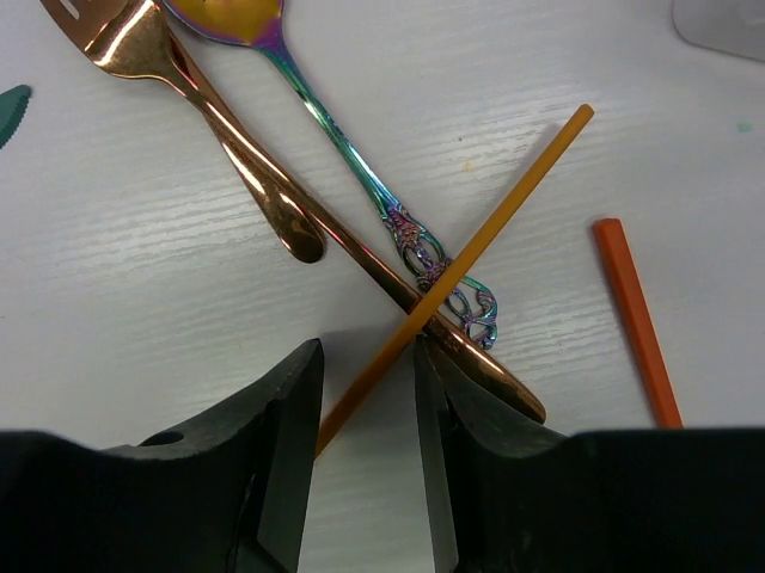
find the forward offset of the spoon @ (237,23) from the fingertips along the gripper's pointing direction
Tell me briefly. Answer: 6.0cm in the pointing direction.
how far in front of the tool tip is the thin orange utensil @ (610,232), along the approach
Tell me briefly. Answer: About 2.1cm, forward only.
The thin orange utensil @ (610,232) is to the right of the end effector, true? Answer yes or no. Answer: yes
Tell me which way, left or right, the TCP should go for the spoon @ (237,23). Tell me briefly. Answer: Left for the spoon @ (237,23).
